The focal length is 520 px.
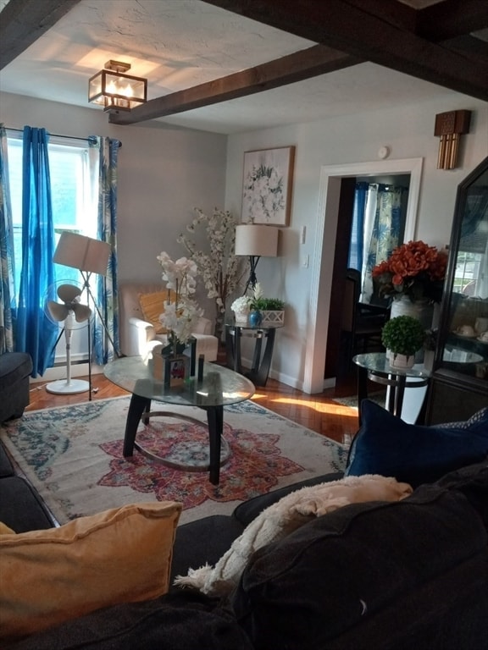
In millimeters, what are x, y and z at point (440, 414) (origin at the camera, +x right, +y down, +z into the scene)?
(1173, 534, 3096)

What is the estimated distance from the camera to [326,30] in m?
1.85

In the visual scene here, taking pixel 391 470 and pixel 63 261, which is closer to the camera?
pixel 391 470

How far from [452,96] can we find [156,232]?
2.97 m

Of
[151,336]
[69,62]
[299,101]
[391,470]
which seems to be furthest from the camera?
[151,336]

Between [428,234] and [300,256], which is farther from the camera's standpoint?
[300,256]

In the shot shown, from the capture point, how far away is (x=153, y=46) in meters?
2.71

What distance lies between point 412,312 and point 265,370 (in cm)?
171

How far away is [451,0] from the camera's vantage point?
6.62ft

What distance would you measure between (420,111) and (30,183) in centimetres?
305

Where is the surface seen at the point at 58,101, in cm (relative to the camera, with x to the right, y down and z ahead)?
(-155, -187, 433)

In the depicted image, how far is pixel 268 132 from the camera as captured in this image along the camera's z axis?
16.1 feet

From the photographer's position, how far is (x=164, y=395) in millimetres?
2865

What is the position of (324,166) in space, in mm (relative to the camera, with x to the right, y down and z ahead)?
(671, -1332, 4340)

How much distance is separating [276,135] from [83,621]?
4.62 meters

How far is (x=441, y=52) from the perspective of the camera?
7.44 ft

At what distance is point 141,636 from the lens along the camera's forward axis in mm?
767

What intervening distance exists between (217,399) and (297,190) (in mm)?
2510

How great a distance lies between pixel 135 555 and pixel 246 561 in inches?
12.7

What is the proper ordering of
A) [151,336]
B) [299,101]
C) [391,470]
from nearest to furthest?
[391,470], [299,101], [151,336]

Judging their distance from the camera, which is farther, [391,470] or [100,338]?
[100,338]

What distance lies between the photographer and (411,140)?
3594 mm

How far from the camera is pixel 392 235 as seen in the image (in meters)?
6.52
